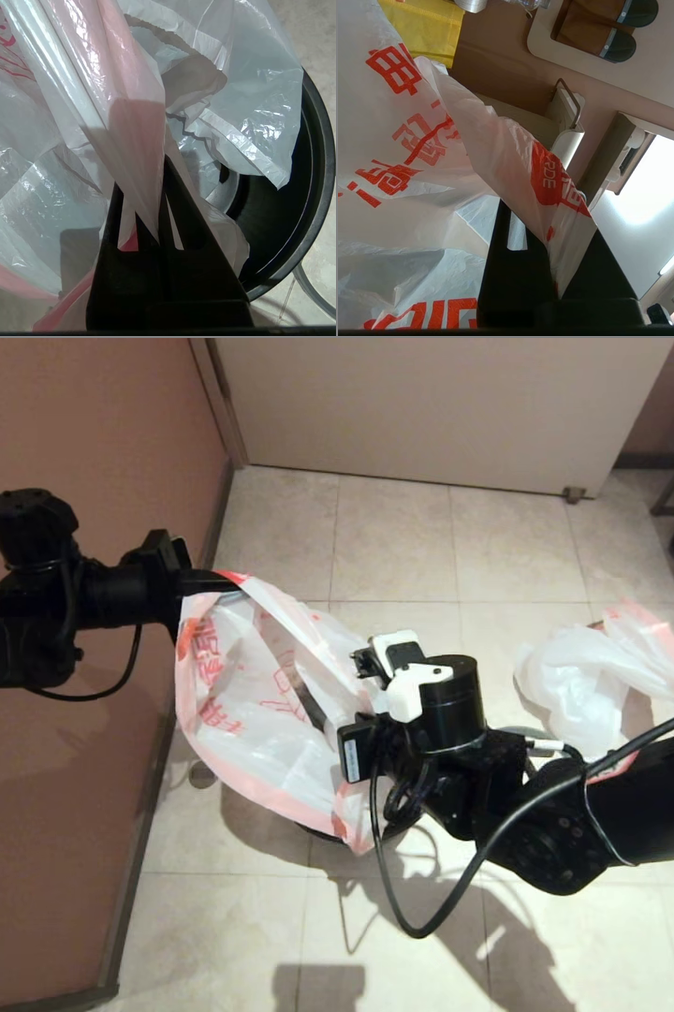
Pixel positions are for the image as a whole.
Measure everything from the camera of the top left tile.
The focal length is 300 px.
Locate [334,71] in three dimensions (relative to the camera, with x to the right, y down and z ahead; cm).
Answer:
(24.6, -14.5, 49.2)

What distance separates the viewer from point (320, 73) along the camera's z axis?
19.46 inches

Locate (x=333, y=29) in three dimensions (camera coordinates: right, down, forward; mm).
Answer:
(245, -210, 497)

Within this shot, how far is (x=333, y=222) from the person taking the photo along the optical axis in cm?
47.5

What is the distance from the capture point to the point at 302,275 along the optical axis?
47.3cm

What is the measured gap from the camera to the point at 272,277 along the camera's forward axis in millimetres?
287

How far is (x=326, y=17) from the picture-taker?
1.635 feet

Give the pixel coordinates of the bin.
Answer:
(313, 196)

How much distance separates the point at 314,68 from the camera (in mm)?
496

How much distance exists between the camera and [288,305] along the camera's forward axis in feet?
1.548

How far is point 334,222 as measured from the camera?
47.5 cm
